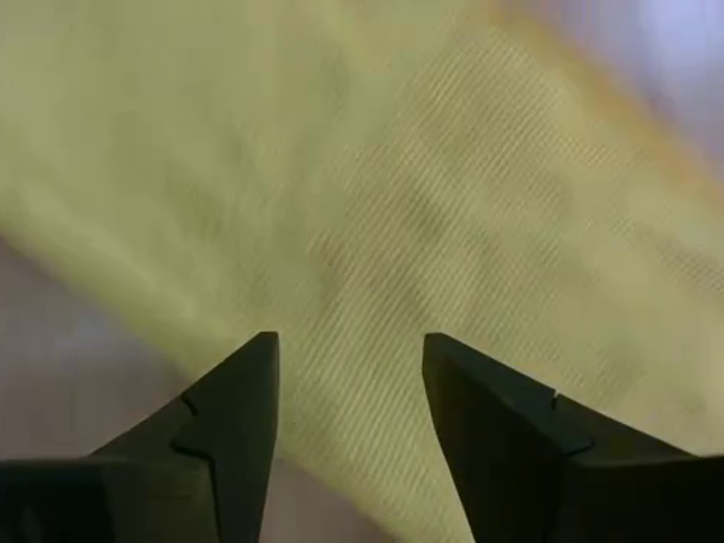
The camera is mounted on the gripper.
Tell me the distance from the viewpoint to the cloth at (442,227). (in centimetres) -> ~15.0 cm
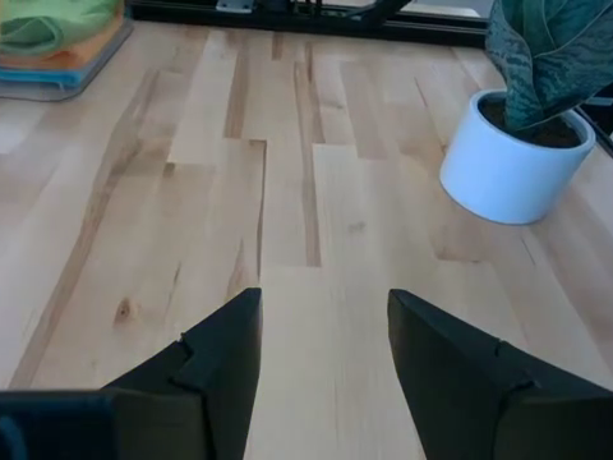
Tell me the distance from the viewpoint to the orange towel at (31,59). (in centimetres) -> ~39.7 cm
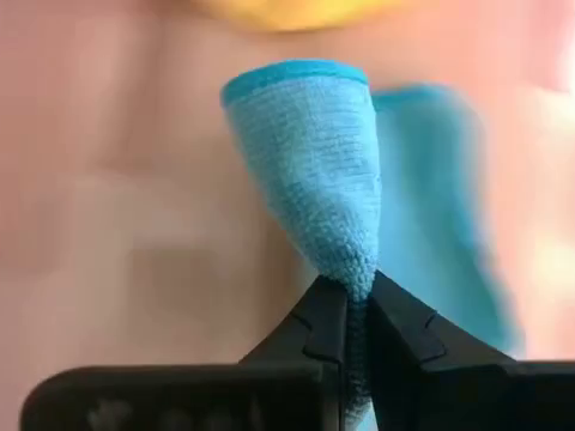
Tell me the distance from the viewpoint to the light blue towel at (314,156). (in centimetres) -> ~10.4 cm
